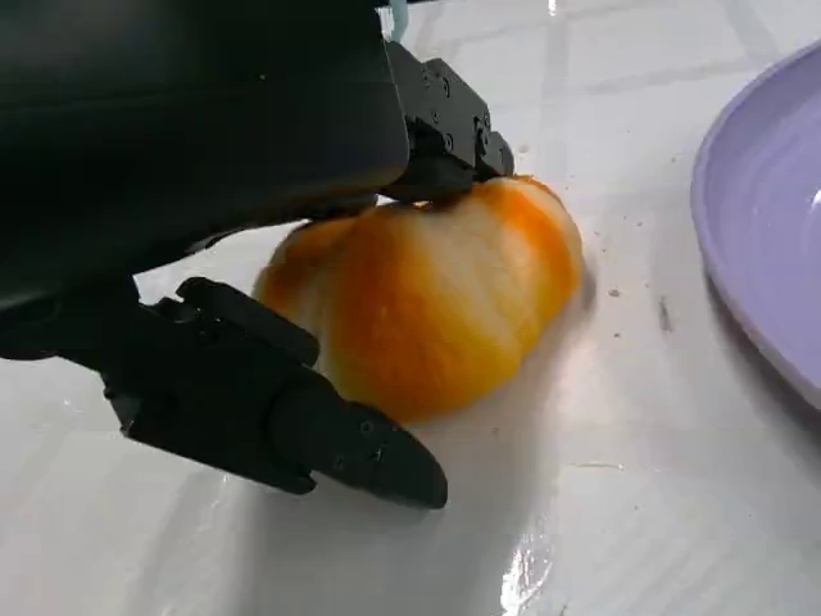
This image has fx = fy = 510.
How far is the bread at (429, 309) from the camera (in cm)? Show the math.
Real size ~ 5.8 cm
Edge pixels: (400, 205), (458, 409)
Size in the image = sqrt((458 - 400)**2 + (409 - 205)**2) = 212 px
Depth = focal length * real size / size in the image = 510 * 5.8 / 212 = 14.0 cm
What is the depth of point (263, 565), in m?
0.138
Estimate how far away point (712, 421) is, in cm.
12.7
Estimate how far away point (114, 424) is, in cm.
19.3
